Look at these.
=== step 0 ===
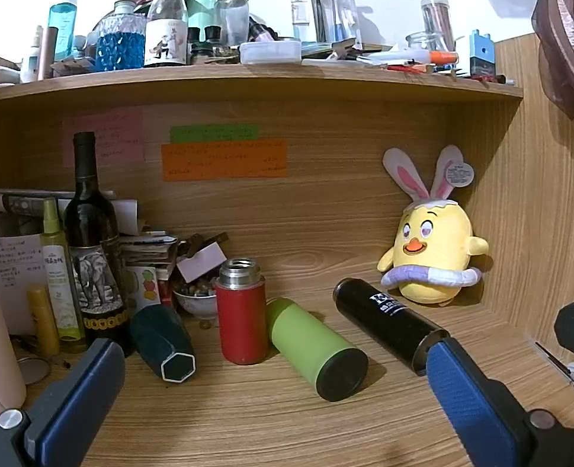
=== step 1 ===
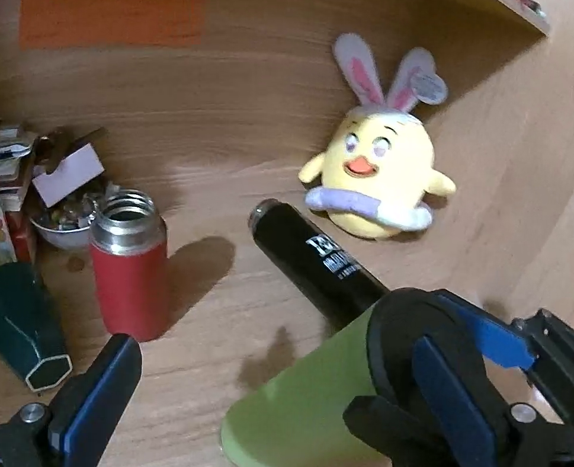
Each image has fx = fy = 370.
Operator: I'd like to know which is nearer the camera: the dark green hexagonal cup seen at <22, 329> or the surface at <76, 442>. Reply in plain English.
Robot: Of the dark green hexagonal cup seen at <22, 329> and the surface at <76, 442>, nearest the camera position is the surface at <76, 442>.
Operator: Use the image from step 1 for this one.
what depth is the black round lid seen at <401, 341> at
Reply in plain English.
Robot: The camera's distance to the black round lid seen at <401, 341> comes out to 123 mm.
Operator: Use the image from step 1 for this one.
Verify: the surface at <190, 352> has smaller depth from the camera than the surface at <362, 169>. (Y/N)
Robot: Y.
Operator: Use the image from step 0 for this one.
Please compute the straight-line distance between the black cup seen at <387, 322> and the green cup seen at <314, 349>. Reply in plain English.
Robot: The direct distance between the black cup seen at <387, 322> and the green cup seen at <314, 349> works out to 119 mm.
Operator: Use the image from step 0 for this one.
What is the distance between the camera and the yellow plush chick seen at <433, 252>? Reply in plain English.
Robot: The range from the camera to the yellow plush chick seen at <433, 252> is 544 mm.
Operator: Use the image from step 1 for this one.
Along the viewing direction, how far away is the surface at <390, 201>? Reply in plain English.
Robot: Along the camera's viewing axis, the surface at <390, 201> is 438 mm out.
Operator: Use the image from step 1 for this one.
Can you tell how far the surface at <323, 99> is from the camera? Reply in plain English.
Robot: From the look of it, the surface at <323, 99> is 498 mm from the camera.
